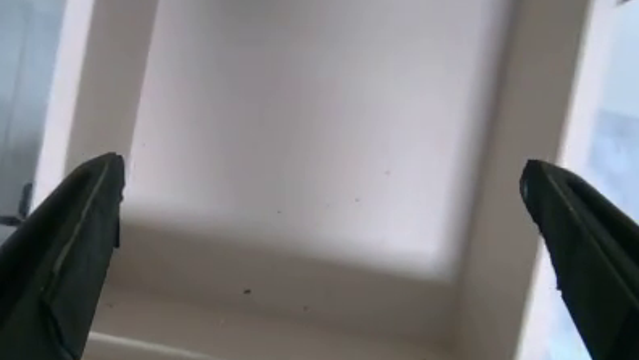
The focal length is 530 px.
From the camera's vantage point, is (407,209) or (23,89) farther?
(23,89)

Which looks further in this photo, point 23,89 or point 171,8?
point 23,89

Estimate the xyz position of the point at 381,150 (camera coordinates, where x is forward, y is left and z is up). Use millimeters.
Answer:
(497, -56, 27)

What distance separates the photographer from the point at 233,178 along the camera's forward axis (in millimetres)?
495

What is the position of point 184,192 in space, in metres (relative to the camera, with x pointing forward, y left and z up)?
(0.492, 0.128, -0.012)

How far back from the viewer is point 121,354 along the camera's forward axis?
0.353m

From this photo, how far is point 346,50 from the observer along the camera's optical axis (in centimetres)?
48.8

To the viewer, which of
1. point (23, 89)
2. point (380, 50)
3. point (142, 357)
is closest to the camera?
point (142, 357)

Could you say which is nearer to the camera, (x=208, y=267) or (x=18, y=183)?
(x=208, y=267)

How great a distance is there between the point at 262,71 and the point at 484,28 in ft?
0.678

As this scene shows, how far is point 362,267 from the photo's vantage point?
50.1cm

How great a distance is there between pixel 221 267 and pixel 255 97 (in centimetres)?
16.3

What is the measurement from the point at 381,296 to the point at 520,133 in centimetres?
19.4

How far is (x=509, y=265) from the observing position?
40.6 cm

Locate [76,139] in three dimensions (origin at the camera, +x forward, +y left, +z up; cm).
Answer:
(36.0, 17.1, 2.8)

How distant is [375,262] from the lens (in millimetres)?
501

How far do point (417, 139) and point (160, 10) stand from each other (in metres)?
0.263

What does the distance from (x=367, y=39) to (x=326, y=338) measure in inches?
10.67

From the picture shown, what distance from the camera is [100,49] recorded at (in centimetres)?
37.3

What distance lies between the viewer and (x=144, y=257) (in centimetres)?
48.8

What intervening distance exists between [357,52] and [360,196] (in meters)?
0.133

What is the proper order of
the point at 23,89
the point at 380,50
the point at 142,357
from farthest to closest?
the point at 23,89 > the point at 380,50 > the point at 142,357

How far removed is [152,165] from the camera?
48.5 cm
